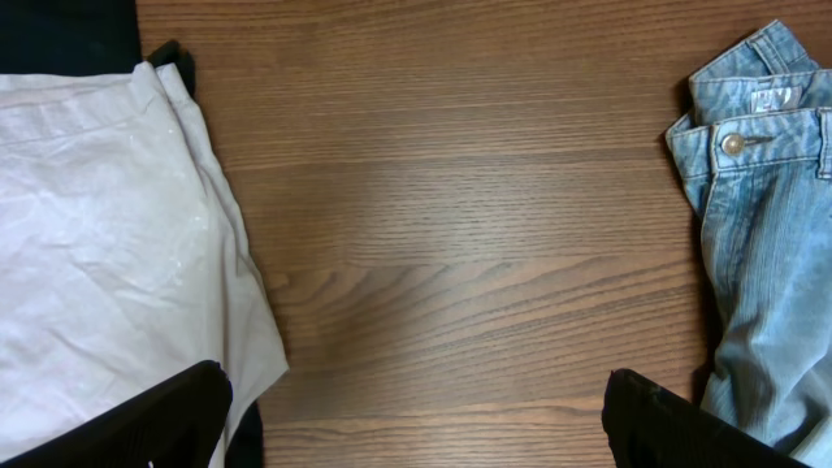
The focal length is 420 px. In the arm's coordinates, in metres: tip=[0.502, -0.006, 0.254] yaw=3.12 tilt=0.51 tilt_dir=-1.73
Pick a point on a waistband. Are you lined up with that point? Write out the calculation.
Waistband: at (82, 104)
Where the gripper would land: (393, 289)
Offset right in the picture ≈ -0.239 m
Offset up in the picture ≈ 0.141 m
Picture right, in the arm's axes = (cos(yaw), sin(yaw)) = (cos(3.12), sin(3.12)) = (-1.000, 0.022)
Picture up, in the arm's axes = (-sin(yaw), cos(yaw)) = (-0.022, -1.000)
Move = offset right * picture right + offset up * picture up = -0.239 * (-1.000, 0.022) + 0.141 * (-0.022, -1.000) = (0.236, -0.146) m
Goal = tip + move = (0.502, -0.006) + (0.236, -0.146) = (0.738, -0.152) m
Length of the move = sqrt(0.236^2 + (-0.146)^2) = 0.278 m
Lined up (within 0.02 m)? 0.278 >= 0.02, so no
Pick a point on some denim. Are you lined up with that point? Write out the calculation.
Denim: at (758, 190)
Where the gripper would land: (393, 289)
Offset right in the picture ≈ 0.291 m
Offset up in the picture ≈ 0.082 m
Picture right, in the arm's axes = (cos(yaw), sin(yaw)) = (cos(3.12), sin(3.12)) = (-1.000, 0.022)
Picture up, in the arm's axes = (-sin(yaw), cos(yaw)) = (-0.022, -1.000)
Move = offset right * picture right + offset up * picture up = 0.291 * (-1.000, 0.022) + 0.082 * (-0.022, -1.000) = (-0.293, -0.076) m
Goal = tip + move = (0.502, -0.006) + (-0.293, -0.076) = (0.209, -0.082) m
Length of the move = sqrt((-0.293)^2 + (-0.076)^2) = 0.303 m
Lined up (within 0.02 m)? 0.303 >= 0.02, so no
